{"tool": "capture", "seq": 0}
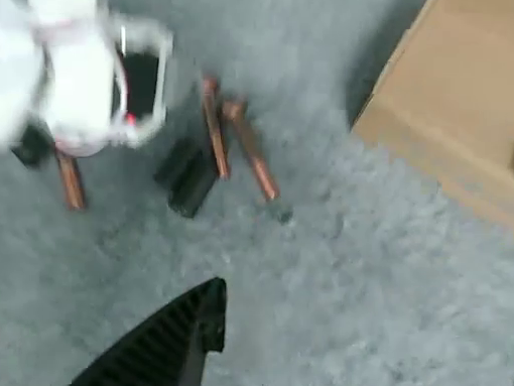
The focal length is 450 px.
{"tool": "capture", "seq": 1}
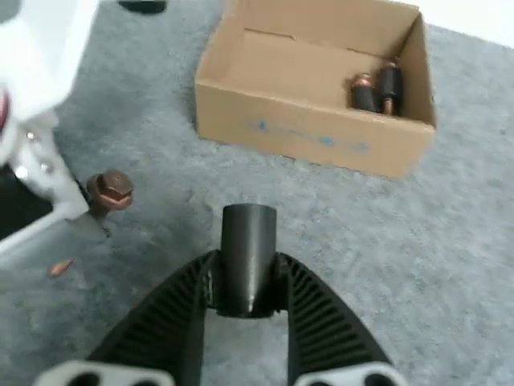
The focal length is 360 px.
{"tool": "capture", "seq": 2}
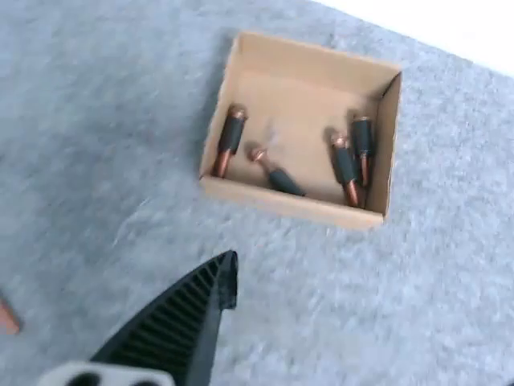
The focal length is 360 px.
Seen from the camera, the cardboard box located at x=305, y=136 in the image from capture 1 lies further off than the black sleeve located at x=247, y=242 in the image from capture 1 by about 12.8 centimetres.
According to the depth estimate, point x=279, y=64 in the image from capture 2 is 35.9 centimetres from the camera.
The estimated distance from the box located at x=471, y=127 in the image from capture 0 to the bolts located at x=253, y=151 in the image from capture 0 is 16.2 centimetres.
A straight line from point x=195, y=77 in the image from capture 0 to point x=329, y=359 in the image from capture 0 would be 21.1 centimetres long.
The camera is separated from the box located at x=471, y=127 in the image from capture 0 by 33.2 centimetres.
